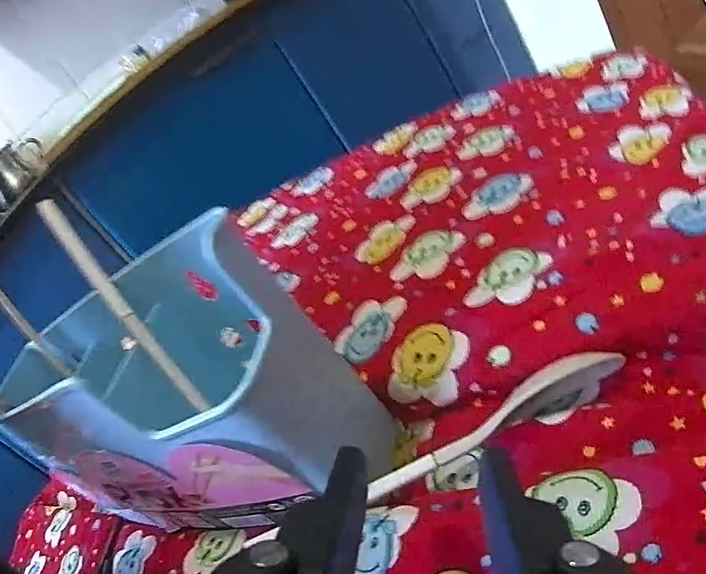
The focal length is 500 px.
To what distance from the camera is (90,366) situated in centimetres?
22.9

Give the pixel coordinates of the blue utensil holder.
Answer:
[257,341]

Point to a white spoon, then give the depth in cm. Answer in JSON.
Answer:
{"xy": [524, 398], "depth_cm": 17.6}

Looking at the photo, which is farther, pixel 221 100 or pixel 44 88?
pixel 44 88

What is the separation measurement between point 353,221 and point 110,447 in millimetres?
224

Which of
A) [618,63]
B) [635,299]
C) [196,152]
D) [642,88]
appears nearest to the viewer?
[635,299]

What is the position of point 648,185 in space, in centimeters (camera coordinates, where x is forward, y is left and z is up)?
(20.6, -14.0, 5.3)

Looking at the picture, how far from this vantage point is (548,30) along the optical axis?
1264 millimetres

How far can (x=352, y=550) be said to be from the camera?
0.295ft

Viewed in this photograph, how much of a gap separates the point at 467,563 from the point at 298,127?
2.988 ft

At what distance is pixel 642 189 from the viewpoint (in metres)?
0.206

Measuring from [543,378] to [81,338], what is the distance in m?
0.228

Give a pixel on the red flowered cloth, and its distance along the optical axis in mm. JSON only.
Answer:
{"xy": [702, 341], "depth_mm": 147}

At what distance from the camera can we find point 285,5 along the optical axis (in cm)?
87.4

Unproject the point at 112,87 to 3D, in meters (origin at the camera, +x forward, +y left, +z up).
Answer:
(1.069, 0.613, 0.505)

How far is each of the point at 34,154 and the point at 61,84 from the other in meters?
0.222

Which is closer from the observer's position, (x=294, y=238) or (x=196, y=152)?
(x=294, y=238)

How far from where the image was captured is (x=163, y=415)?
0.608 feet

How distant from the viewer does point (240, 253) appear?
16.6 cm

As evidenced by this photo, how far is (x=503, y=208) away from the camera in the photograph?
25.6 centimetres
